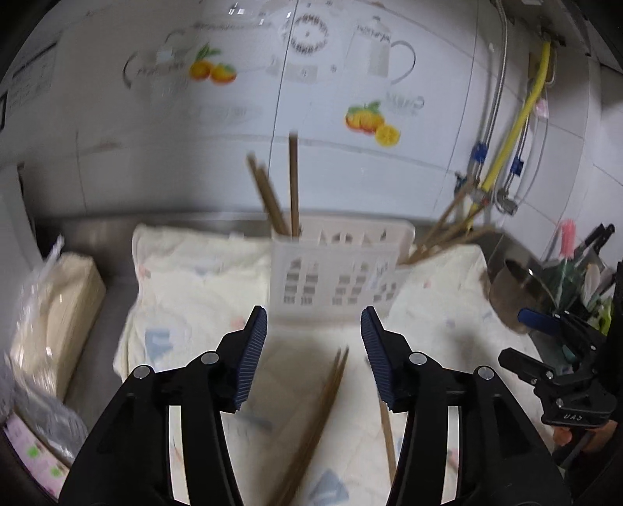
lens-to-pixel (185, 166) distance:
0.291 m
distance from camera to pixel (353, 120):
0.311 m
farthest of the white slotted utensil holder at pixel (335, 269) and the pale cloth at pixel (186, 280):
the pale cloth
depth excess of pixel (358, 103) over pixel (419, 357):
0.223 m
